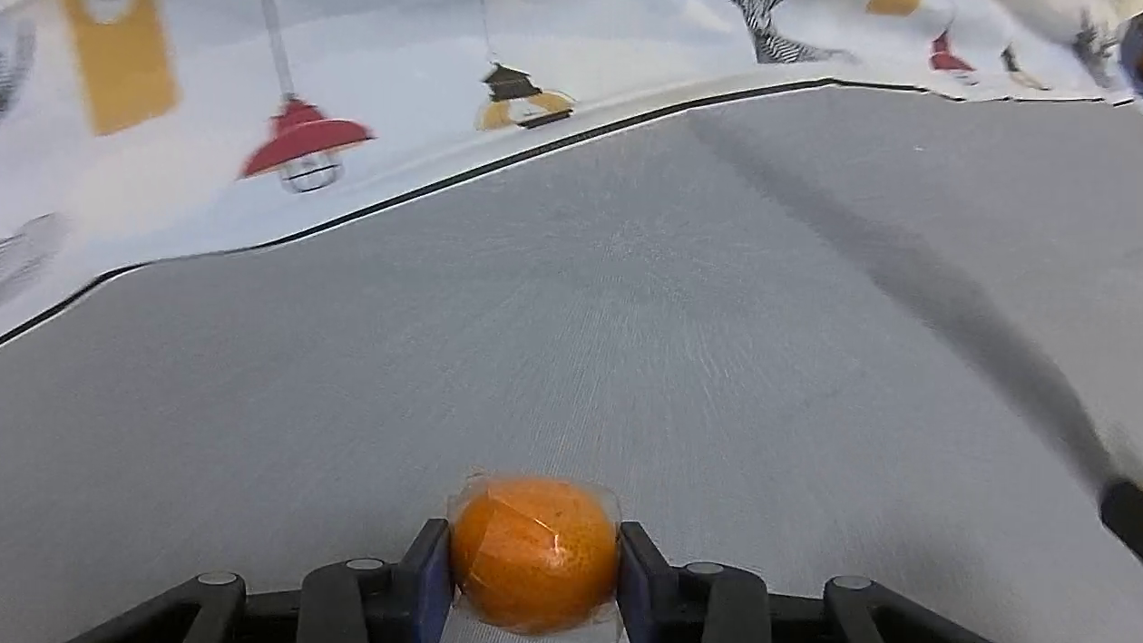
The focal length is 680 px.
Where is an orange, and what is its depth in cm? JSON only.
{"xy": [535, 543], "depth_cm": 12.2}
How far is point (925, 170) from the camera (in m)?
0.404
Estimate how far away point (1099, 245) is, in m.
0.398
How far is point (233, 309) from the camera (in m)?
0.303
